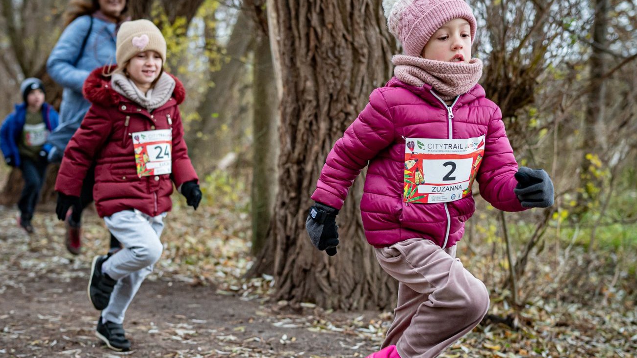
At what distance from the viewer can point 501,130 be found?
288 cm

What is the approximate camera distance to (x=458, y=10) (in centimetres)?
271

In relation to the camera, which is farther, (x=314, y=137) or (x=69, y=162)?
(x=314, y=137)

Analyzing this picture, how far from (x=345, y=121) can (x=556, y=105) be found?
151 cm

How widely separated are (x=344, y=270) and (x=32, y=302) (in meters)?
2.49

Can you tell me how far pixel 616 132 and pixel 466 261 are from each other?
5.98 feet

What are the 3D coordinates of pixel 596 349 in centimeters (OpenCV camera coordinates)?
(194, 119, 465)

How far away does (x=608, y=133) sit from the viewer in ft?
20.7

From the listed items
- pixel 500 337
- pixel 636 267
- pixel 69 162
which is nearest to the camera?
pixel 69 162

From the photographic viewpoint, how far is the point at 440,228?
2.71 m

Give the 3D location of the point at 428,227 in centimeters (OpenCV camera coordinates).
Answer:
(44, 20, 269)

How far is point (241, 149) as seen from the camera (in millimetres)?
12337

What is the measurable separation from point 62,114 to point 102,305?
2113mm

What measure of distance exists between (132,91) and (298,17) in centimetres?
155

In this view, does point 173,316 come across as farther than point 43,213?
No

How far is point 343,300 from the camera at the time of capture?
16.1 feet

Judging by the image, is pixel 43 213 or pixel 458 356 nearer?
pixel 458 356

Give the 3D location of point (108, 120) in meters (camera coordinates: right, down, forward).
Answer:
(-1.20, -0.33, 3.86)

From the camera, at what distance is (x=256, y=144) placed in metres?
7.18

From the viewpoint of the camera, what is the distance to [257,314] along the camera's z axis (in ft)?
16.3

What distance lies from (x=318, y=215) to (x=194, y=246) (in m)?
4.96

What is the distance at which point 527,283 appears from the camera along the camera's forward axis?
5406 millimetres

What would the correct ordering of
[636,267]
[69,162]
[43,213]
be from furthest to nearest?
1. [43,213]
2. [636,267]
3. [69,162]
